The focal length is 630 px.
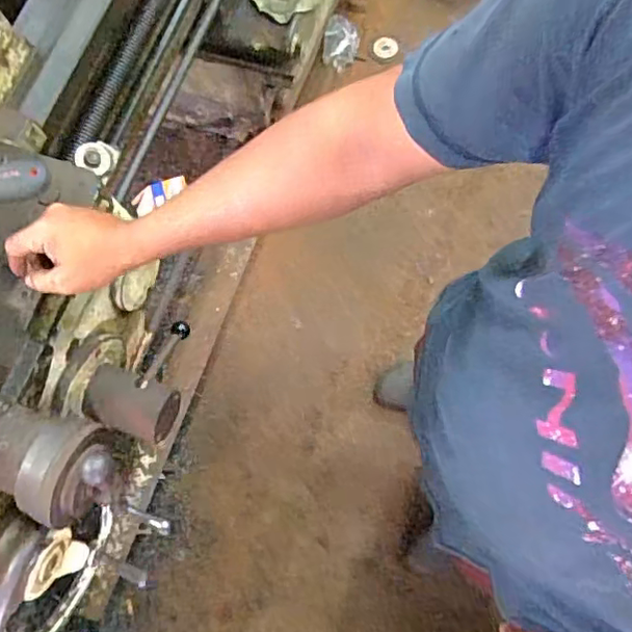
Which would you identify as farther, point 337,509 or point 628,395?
point 337,509

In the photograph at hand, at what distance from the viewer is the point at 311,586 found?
1475mm

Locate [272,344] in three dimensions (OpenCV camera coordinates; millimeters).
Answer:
(-113, 72, 1615)

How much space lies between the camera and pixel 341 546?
1.490 m

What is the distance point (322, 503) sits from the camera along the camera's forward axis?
4.932ft

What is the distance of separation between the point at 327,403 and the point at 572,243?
1.274m

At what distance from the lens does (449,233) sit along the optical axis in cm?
158.0

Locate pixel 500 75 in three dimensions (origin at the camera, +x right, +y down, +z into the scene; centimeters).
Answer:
(10.5, -13.8, 35.8)

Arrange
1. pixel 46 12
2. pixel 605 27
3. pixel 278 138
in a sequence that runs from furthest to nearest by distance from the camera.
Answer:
1. pixel 46 12
2. pixel 278 138
3. pixel 605 27

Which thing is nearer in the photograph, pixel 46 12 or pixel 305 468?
pixel 46 12

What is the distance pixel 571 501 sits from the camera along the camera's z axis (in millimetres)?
350

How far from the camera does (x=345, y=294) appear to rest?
1.606 metres

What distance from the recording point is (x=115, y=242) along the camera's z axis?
567 mm

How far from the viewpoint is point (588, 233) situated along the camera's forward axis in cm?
30.7

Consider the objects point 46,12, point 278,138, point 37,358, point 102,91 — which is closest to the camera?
point 278,138

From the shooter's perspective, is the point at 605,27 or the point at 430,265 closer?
the point at 605,27

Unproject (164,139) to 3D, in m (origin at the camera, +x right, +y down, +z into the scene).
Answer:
(-0.415, -0.482, 1.677)

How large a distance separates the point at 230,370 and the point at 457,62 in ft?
4.274

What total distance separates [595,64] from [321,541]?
53.83 inches

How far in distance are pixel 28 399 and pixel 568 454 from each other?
0.532 metres

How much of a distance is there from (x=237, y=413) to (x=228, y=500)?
206mm

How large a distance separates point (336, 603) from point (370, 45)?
1.458m

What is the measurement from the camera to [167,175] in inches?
67.13
